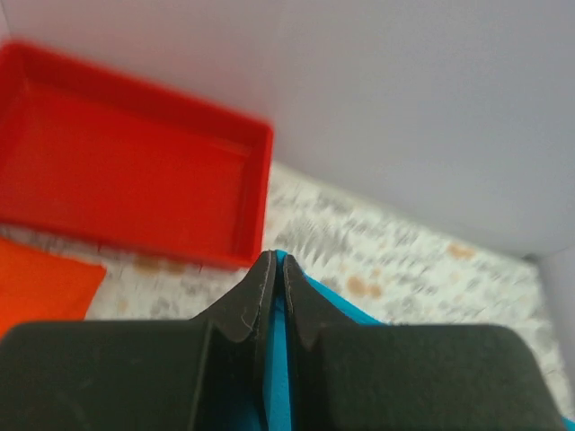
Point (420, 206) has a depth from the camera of 0.765 m.
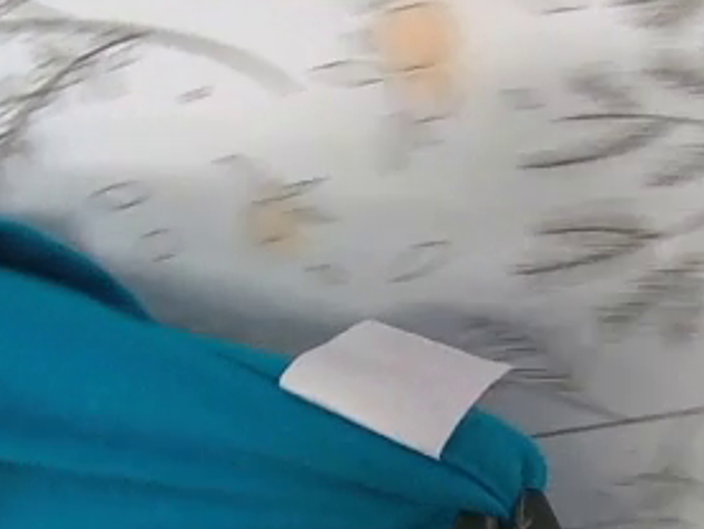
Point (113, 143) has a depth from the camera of 0.196 m.
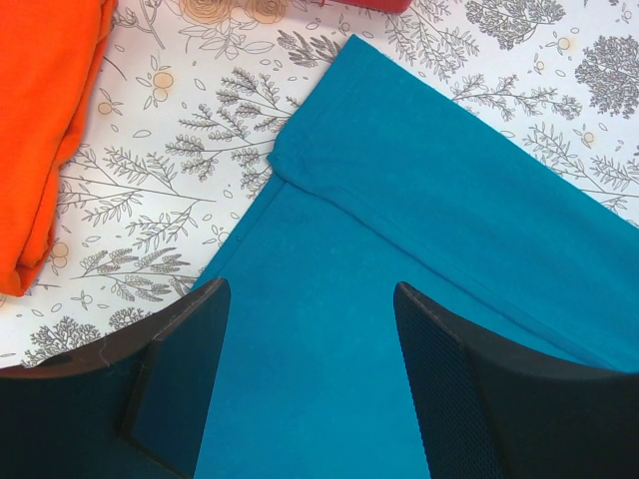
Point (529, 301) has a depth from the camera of 0.275 m.
